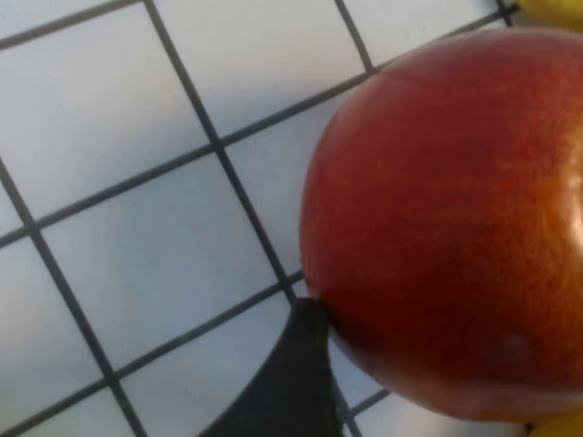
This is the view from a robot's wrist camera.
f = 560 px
> How far is the surface at (x=397, y=48) from where the picture was taken?
A. 269 millimetres
B. 159 millimetres
B
> Can you measure the surface at (x=355, y=77) to the surface at (x=397, y=48)?
15 millimetres
> What's the depth to the surface at (x=288, y=215)?
A. 299 millimetres
B. 150 millimetres
B
> Tell me how far it is between the surface at (x=77, y=168) and the surface at (x=45, y=89).
21 millimetres
> the camera and the surface at (x=25, y=142) less than 60 millimetres apart?
A. No
B. Yes
A
> Can you tell how far the surface at (x=45, y=89) is from the camera?
A. 138 millimetres
B. 269 millimetres
A
> Please verify whether the lens is less than 260 millimetres from the surface at (x=77, y=168).
A. Yes
B. No
A
> The surface at (x=355, y=77) is less than 100 millimetres from camera, true?
A. No
B. Yes
A
